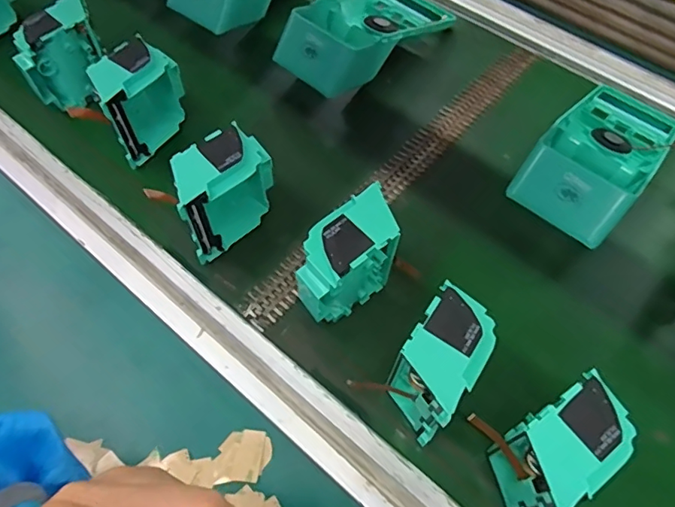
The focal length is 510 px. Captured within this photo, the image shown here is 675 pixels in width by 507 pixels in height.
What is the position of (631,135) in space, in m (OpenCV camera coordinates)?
(0.254, -0.101, 0.436)

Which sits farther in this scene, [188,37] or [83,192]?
[188,37]

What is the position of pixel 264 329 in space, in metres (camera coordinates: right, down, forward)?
(-0.051, 0.054, 0.356)

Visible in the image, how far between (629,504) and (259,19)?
1.703 feet

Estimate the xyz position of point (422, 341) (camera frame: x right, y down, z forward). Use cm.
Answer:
(4.7, 4.8, 27.7)

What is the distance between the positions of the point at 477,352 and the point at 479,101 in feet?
0.946

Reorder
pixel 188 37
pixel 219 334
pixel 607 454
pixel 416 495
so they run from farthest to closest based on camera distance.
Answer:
pixel 188 37 > pixel 219 334 > pixel 416 495 > pixel 607 454

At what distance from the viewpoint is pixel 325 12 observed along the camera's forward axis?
49.0cm

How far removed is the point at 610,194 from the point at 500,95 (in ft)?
0.548

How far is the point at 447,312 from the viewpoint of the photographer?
28.6cm

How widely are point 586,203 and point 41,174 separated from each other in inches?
16.95

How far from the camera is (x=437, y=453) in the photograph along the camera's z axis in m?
0.317

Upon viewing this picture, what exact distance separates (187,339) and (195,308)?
0.022 metres

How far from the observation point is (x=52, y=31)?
406 mm

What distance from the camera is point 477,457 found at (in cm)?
31.4

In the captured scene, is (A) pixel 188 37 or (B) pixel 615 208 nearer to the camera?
(B) pixel 615 208

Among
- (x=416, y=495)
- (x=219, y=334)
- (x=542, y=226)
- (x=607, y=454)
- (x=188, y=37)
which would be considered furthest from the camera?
(x=188, y=37)

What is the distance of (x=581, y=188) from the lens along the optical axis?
0.366 metres

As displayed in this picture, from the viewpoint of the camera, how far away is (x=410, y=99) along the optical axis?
47.6 centimetres

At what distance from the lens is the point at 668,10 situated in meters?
0.474

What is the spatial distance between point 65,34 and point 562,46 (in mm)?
467

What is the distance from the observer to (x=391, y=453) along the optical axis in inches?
12.35

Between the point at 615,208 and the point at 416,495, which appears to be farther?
the point at 615,208
